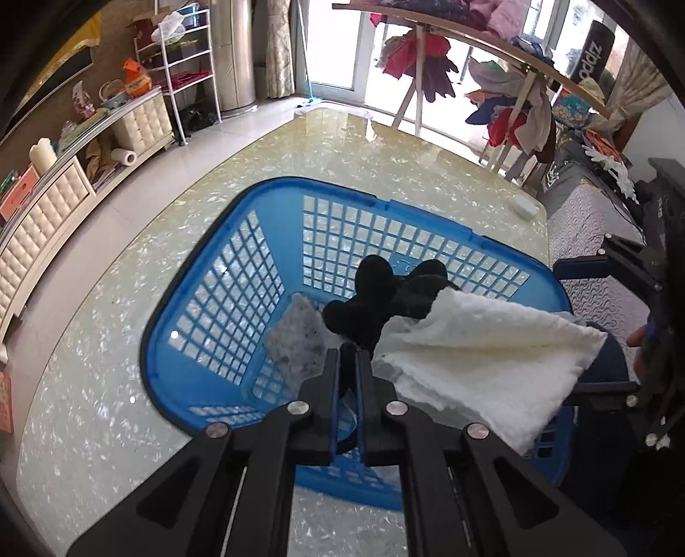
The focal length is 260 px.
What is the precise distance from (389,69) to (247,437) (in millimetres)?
857

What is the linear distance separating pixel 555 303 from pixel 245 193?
0.239m

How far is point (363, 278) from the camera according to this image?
0.149m

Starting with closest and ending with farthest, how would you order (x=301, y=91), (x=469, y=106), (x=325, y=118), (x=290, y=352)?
1. (x=290, y=352)
2. (x=325, y=118)
3. (x=469, y=106)
4. (x=301, y=91)

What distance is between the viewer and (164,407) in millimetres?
92

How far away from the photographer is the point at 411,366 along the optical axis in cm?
10.3

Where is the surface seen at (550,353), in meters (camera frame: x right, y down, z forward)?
(0.093, 0.030, 0.089)

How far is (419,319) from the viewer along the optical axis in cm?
11.0

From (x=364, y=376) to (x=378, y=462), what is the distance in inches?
1.46

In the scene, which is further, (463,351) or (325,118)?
(325,118)

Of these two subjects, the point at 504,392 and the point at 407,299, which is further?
the point at 407,299

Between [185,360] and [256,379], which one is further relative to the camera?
[256,379]

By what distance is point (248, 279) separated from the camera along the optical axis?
192 mm

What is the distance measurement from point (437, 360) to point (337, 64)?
200.8cm

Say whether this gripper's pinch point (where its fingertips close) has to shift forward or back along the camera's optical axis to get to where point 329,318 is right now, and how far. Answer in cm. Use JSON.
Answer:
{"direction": "forward", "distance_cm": 4.5}

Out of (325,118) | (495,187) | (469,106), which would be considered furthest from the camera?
(469,106)

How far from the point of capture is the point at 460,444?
61 mm

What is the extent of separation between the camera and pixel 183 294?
125mm

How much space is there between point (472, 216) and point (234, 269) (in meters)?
0.351

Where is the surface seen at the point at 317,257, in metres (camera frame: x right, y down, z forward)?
(-0.025, -0.025, 0.226)

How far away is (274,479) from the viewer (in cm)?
4.6

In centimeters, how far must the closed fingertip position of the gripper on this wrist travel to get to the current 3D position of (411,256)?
9.6

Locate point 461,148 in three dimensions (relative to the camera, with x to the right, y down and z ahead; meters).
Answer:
(0.725, -0.873, 1.363)

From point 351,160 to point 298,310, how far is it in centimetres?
30.4

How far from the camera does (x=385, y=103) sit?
1.446 metres

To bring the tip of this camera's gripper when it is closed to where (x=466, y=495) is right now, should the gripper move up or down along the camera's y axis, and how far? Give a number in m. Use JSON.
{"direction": "down", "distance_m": 0.021}

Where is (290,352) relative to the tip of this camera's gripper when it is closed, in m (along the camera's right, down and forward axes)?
(-0.047, 0.022, 0.086)
